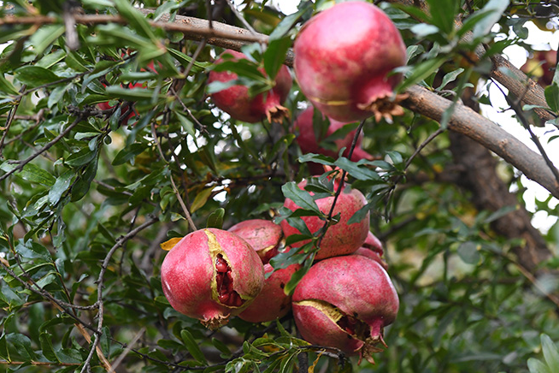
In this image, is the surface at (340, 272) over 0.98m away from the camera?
No.
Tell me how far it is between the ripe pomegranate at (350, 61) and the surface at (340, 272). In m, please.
0.235m.
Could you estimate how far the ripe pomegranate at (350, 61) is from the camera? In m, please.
0.536m.
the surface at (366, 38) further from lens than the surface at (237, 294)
No.
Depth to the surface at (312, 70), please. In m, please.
0.546m.
